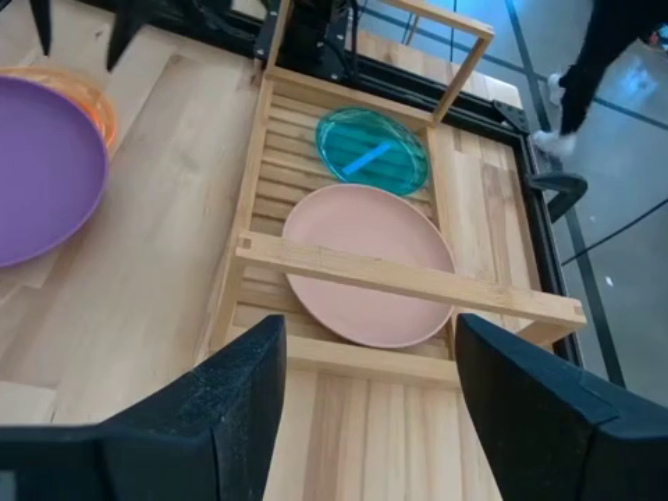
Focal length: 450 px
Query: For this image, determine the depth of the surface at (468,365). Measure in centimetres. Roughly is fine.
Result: 10 centimetres
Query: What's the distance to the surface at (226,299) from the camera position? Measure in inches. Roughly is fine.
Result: 13 inches
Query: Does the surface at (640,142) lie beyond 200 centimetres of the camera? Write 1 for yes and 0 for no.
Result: 1
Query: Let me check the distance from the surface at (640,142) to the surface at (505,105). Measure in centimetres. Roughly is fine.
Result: 290 centimetres
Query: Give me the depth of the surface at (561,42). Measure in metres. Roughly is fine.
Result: 3.55 metres
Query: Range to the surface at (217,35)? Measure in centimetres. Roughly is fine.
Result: 63 centimetres
